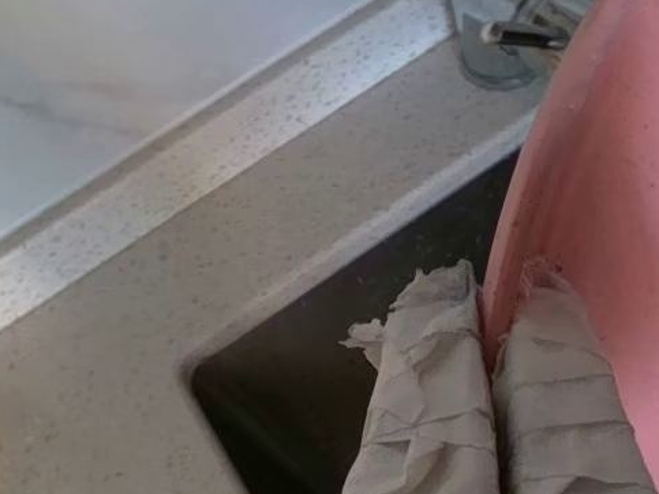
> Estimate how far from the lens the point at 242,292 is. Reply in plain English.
The z-distance from the camera to the point at 242,292 is 0.521m.
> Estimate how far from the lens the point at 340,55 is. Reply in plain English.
The z-distance from the camera to the point at 340,55 is 0.557m.
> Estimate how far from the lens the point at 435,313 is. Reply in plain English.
The z-distance from the camera to the point at 435,313 is 0.116m.
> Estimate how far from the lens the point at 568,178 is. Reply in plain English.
The z-distance from the camera to the point at 568,178 is 0.135m.
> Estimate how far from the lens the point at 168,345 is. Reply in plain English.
The z-distance from the camera to the point at 168,345 is 0.513m.
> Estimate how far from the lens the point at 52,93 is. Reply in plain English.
The z-distance from the camera to the point at 52,93 is 0.485m.
